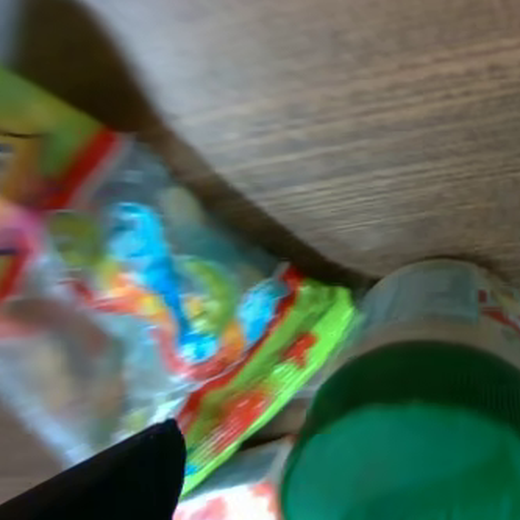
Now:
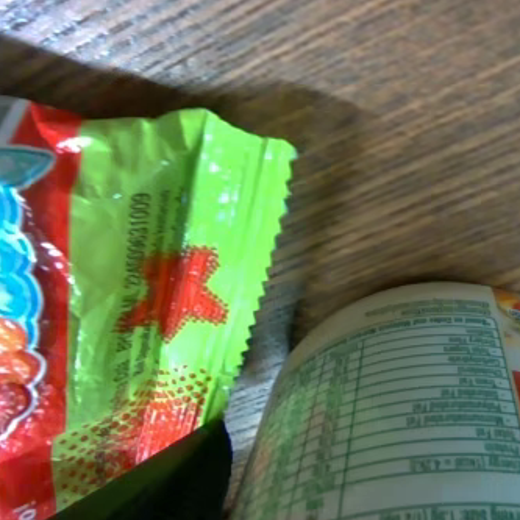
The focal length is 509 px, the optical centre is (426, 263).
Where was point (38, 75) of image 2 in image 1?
[280, 250]
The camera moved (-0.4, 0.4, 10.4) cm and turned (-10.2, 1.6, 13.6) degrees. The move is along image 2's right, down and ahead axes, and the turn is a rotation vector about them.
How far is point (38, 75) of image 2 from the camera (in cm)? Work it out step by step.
Match in image 1: (280, 250)
Lens distortion: too large to triangulate
Depth by eye ≈ 7.4 cm
